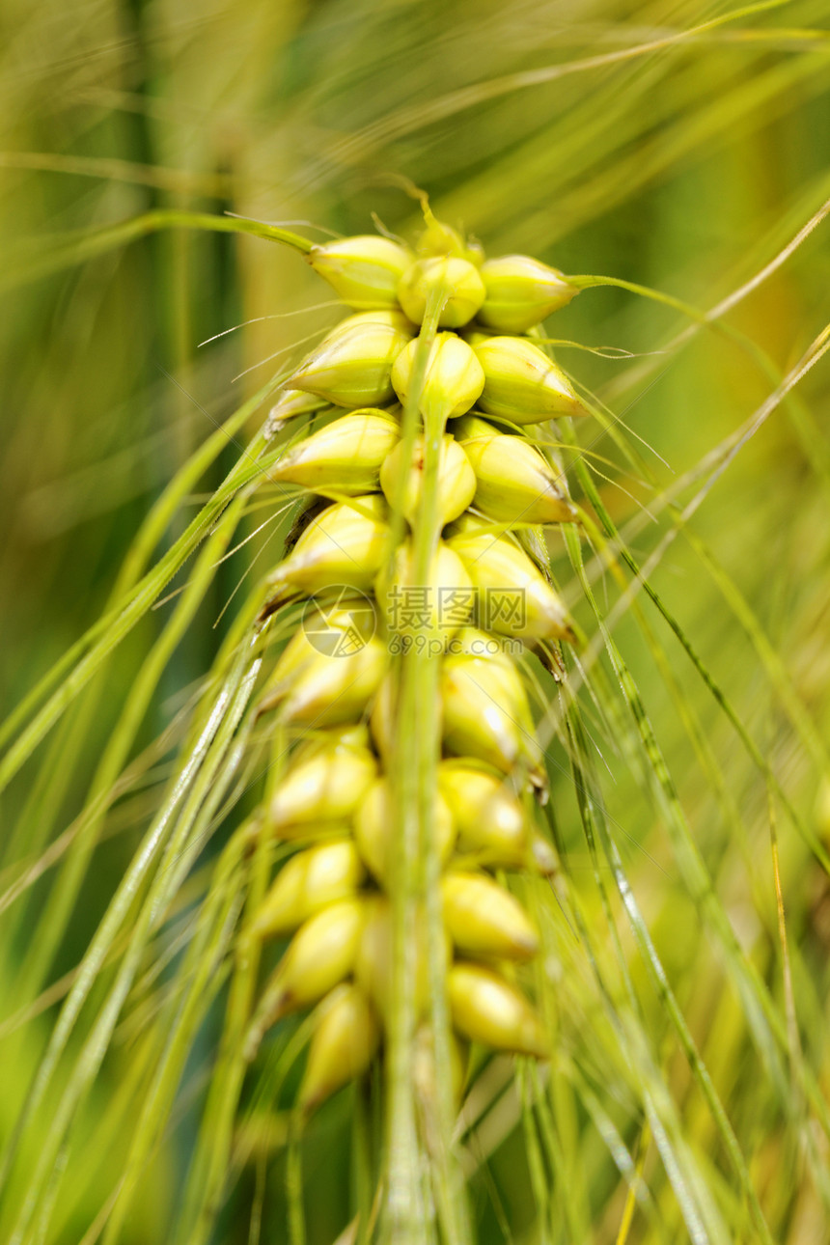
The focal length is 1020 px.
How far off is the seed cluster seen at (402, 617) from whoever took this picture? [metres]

0.054

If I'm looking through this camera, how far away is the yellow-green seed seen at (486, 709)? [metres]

0.055

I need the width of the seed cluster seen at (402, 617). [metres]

0.017

